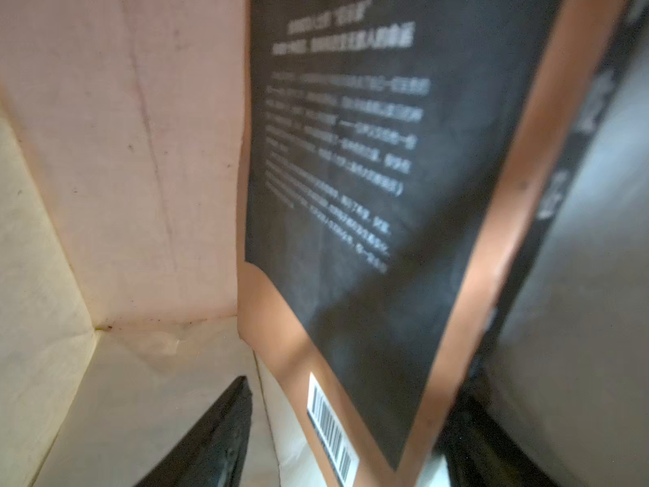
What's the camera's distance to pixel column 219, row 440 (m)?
0.075 metres
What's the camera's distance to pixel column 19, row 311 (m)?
0.149 metres
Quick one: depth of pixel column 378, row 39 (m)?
0.064 metres
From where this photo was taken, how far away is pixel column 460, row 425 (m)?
0.075 metres
